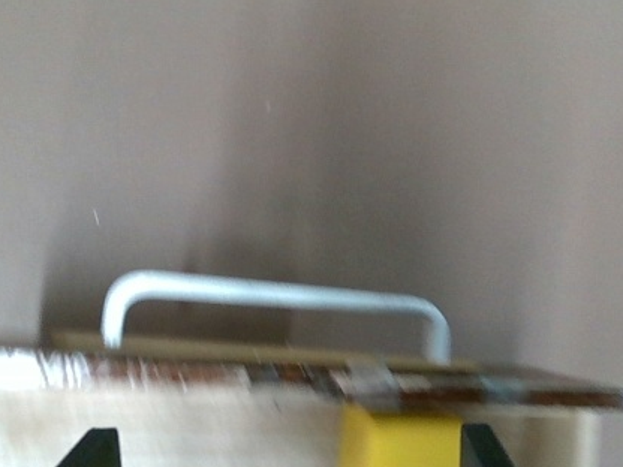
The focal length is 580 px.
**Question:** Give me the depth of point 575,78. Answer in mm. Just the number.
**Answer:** 489

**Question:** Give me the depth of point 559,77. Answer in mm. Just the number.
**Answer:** 486

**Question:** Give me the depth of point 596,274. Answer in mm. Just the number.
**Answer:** 488

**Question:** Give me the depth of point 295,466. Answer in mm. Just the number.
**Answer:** 307

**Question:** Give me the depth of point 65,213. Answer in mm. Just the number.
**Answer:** 395

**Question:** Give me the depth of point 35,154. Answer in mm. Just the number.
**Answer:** 392

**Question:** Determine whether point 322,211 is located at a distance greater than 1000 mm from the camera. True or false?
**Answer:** False.

